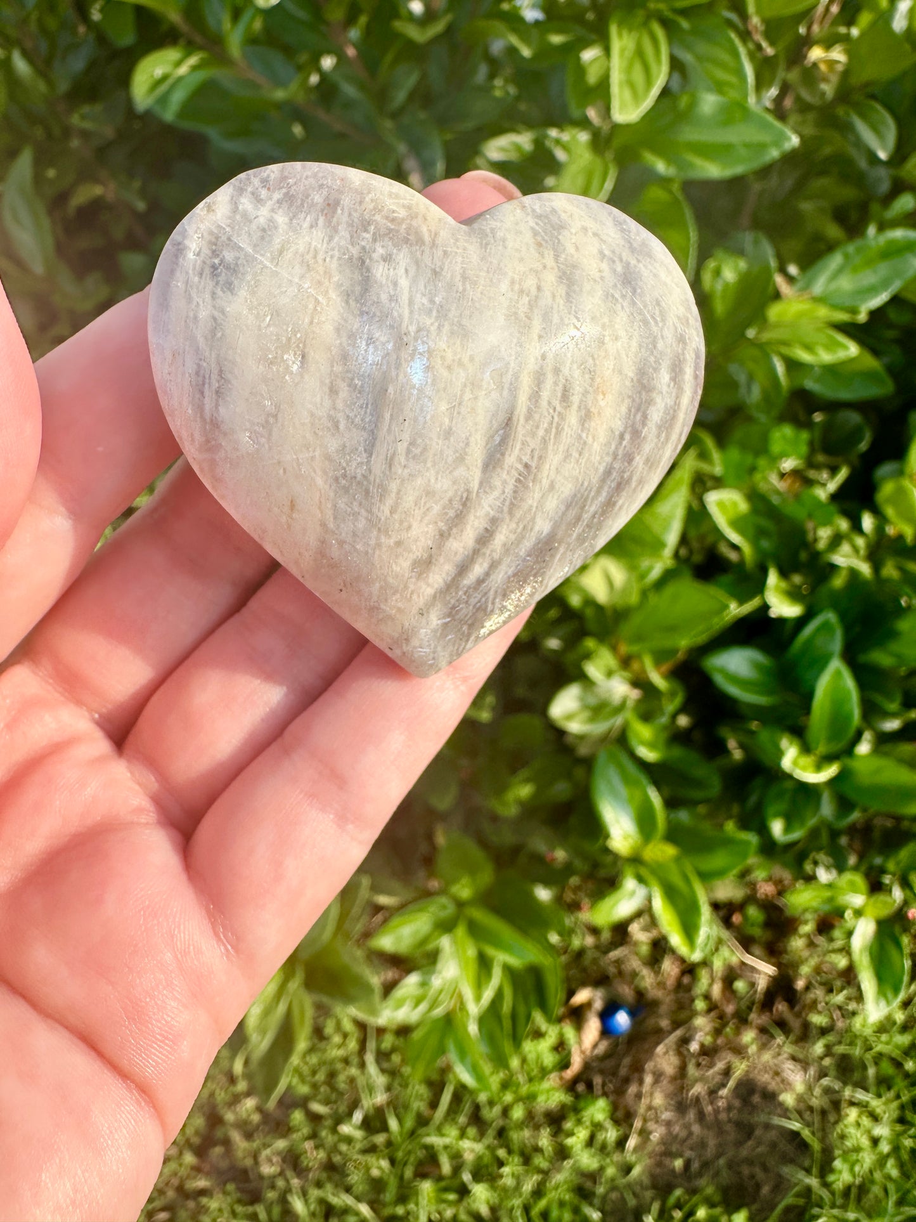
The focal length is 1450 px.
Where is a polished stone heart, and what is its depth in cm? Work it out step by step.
Pixel: (423, 387)
Opposite edges: (149, 319), (677, 451)
Size in pixels = √((677 - 149)² + (451 - 319)²) = 544 px
Actual size ≈ 6.2 cm
Depth = focal length · actual size / size in pixels = 1450 · 6.2 / 544 = 16.5 cm
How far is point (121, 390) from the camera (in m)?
0.180
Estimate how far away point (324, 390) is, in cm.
16.4
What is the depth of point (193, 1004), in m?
0.179
